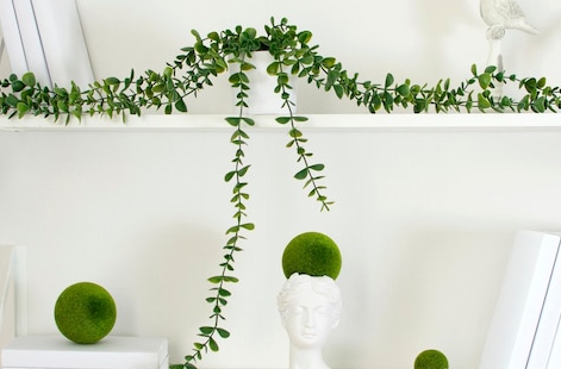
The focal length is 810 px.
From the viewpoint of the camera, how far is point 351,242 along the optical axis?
1.29 m

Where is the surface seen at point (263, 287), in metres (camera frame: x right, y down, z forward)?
(-0.03, 0.16, 1.30)

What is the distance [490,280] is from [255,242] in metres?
0.38

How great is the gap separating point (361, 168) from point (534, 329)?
355mm

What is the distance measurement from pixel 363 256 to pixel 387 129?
0.74 ft

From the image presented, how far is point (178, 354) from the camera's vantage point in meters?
1.30

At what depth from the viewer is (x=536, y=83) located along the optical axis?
114 centimetres

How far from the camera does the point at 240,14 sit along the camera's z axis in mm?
1294

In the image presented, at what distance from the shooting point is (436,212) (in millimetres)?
1280

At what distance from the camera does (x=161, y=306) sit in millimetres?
1306

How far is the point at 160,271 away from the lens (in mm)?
1309

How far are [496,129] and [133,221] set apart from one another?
22.9 inches

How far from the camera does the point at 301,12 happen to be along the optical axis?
1.29m

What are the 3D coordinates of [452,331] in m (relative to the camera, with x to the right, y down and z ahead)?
(0.27, 0.23, 1.28)

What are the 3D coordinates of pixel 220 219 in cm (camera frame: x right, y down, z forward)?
(-10, 6, 130)

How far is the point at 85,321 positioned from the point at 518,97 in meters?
0.74

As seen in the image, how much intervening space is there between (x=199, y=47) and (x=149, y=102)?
164mm

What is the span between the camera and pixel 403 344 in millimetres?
1287
